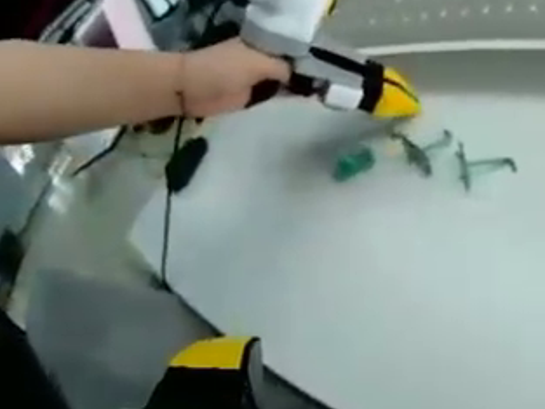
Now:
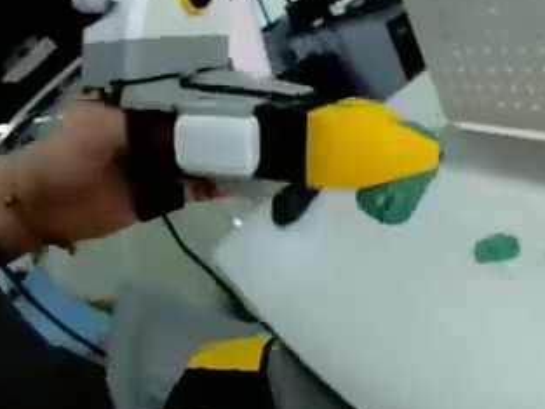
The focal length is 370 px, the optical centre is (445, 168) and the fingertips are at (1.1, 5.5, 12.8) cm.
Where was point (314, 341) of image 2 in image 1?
[210, 294]
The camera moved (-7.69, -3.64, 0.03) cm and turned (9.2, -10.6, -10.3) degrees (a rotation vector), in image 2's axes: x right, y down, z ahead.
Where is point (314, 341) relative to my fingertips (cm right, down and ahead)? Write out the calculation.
In image 1: (210, 294)
Lens distortion: too large to triangulate
Depth ~ 32.4 cm
Right of the camera ~ -13.1 cm
Down from the camera ~ 17.3 cm
Offset = (right, down, depth) - fingertips = (-13.1, 17.3, 32.4) - (1.1, 5.5, 12.8) = (-14.2, 11.8, 19.6) cm
If I closed now, would that point be between the fingertips? no
